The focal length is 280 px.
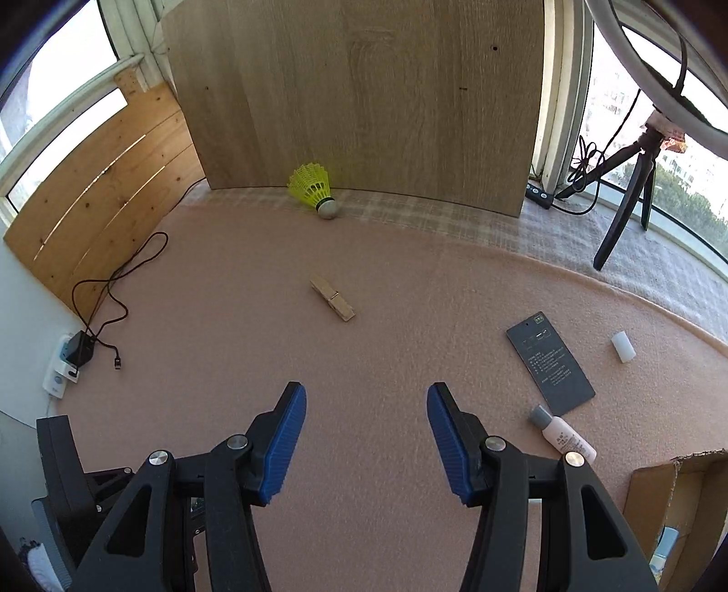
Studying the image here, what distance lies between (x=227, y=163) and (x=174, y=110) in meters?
0.236

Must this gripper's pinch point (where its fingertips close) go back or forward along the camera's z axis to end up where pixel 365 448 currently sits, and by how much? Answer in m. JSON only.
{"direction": "forward", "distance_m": 0.074}

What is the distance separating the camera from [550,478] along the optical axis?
6.0 centimetres

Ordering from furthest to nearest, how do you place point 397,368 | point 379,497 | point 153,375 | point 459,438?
point 153,375, point 397,368, point 379,497, point 459,438

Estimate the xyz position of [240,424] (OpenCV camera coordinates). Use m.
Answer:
(-0.115, 0.099, 0.226)

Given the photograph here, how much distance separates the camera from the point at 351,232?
1.062 ft

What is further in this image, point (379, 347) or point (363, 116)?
point (363, 116)

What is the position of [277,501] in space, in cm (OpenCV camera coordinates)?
(-7.3, 15.3, 18.7)

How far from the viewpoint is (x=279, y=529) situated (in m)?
0.174

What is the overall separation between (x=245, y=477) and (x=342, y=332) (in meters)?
0.197

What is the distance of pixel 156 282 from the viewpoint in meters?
0.353

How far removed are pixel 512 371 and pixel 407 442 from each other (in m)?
0.106

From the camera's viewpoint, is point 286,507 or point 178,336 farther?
point 178,336

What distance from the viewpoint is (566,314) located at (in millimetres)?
227

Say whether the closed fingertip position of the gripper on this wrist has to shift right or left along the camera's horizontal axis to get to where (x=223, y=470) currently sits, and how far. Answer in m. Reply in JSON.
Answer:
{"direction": "left", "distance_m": 0.040}

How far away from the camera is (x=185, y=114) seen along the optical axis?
1.085 feet

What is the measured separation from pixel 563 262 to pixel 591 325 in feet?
0.274

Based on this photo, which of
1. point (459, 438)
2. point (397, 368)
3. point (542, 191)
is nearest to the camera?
point (459, 438)

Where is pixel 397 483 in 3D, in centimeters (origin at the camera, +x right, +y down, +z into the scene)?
(2.5, 12.7, 18.5)

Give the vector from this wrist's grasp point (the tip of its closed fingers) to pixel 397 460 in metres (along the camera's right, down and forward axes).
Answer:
(0.024, 0.074, 0.065)

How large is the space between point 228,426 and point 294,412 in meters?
0.175

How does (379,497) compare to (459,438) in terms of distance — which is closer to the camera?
(459,438)

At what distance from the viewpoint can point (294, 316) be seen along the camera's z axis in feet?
0.904

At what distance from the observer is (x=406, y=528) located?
0.541 feet

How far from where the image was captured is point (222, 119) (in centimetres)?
33.0

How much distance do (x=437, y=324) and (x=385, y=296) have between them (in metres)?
0.057

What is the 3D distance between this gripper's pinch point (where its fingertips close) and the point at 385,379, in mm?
103
